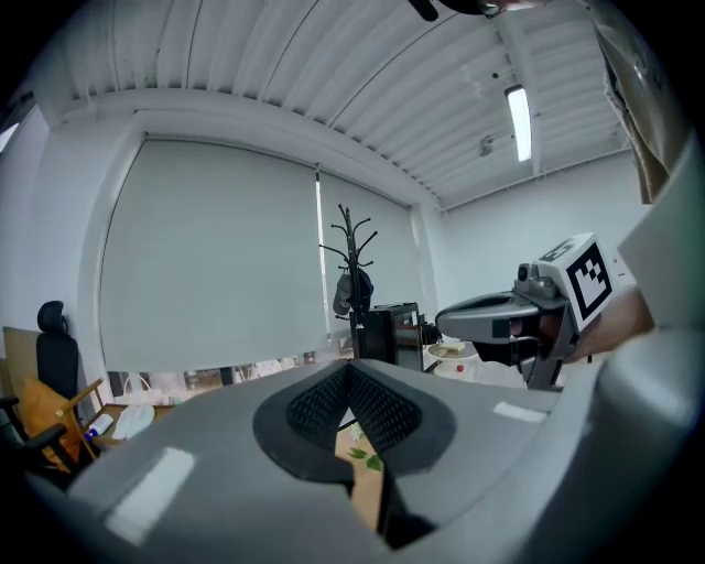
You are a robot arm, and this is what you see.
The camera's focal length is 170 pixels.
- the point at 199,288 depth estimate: 0.90 m
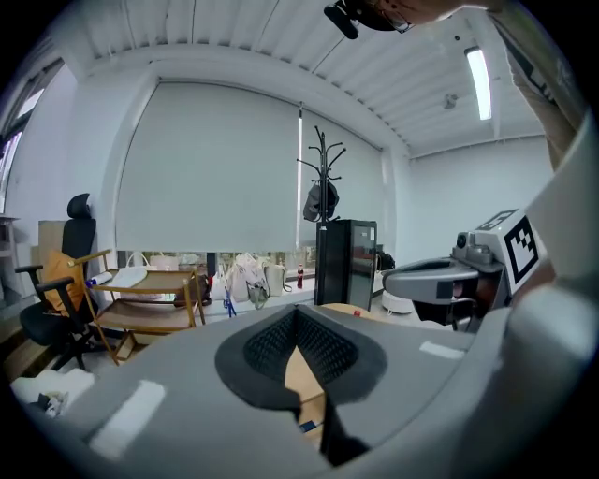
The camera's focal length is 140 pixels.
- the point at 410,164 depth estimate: 2.63 m
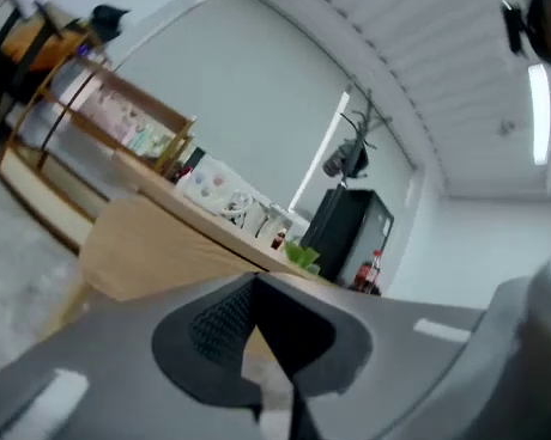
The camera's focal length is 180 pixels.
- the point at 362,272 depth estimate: 0.55 m
